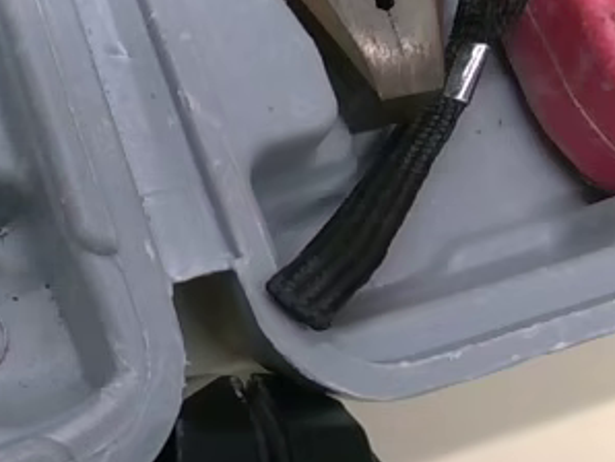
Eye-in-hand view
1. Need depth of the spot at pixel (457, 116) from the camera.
4.1 in.
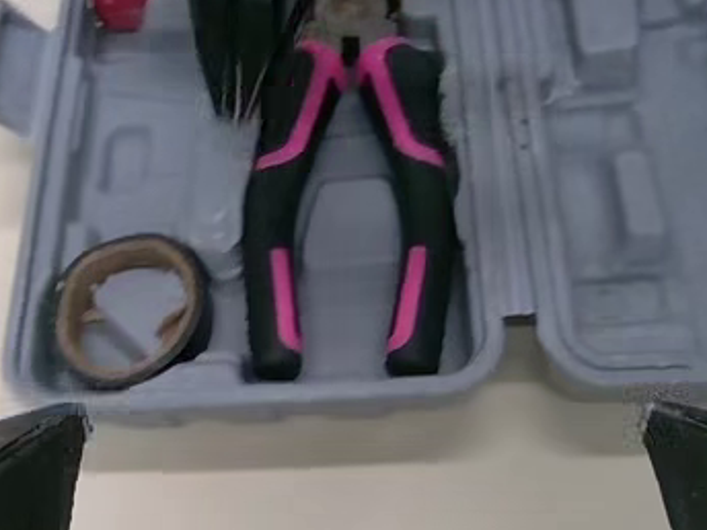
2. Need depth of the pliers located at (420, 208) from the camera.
8.0 in.
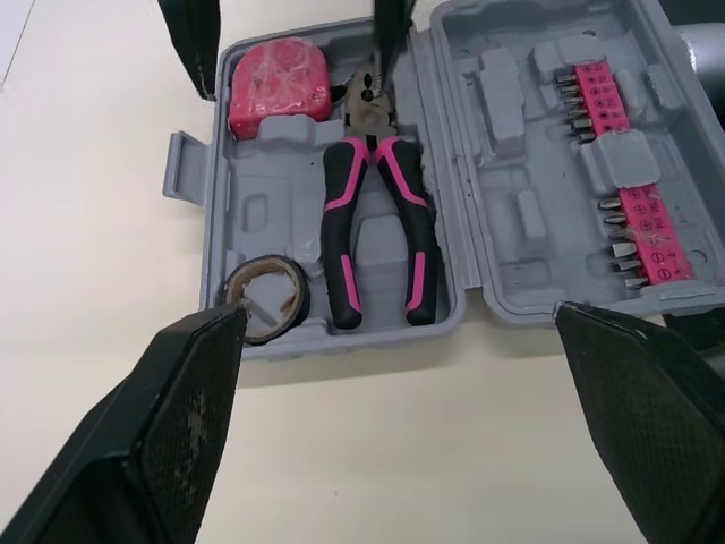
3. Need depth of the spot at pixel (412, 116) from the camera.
9.3 in.
